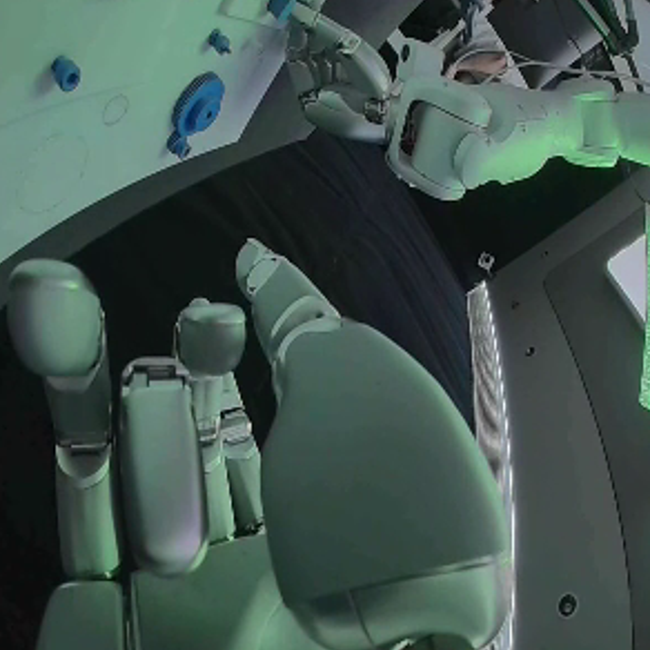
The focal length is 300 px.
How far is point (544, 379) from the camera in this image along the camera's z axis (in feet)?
5.051

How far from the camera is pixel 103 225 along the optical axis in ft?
0.873

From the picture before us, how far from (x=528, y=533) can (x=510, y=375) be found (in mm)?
874

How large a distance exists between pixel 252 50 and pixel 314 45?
0.064 metres

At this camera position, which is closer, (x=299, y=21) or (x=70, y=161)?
(x=70, y=161)

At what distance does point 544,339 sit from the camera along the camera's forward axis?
5.653ft

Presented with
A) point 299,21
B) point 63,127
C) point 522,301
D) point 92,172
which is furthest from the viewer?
point 522,301

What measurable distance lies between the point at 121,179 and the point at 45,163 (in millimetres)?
100

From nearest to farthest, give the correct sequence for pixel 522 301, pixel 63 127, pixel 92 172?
1. pixel 63 127
2. pixel 92 172
3. pixel 522 301

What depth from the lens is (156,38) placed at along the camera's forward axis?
14.5cm

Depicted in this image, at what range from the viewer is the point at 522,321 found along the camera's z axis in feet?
6.499

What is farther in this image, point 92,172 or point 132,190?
point 132,190

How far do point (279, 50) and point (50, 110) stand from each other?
0.877 ft

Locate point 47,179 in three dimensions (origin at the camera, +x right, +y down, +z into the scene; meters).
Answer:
(-0.192, -0.090, 0.145)

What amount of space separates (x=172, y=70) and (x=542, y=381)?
6.584 feet

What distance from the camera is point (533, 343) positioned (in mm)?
1772

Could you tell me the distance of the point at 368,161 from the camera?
82.82 inches

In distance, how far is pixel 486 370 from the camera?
191.5cm

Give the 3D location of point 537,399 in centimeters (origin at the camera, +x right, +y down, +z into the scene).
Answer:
(124.1, 31.3, 149.0)

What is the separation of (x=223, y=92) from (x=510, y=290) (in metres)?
2.627

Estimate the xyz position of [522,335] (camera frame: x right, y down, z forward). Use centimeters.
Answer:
(140.1, 3.1, 189.8)

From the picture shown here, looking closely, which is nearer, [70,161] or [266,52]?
[70,161]

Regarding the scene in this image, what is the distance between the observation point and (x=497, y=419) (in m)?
1.591
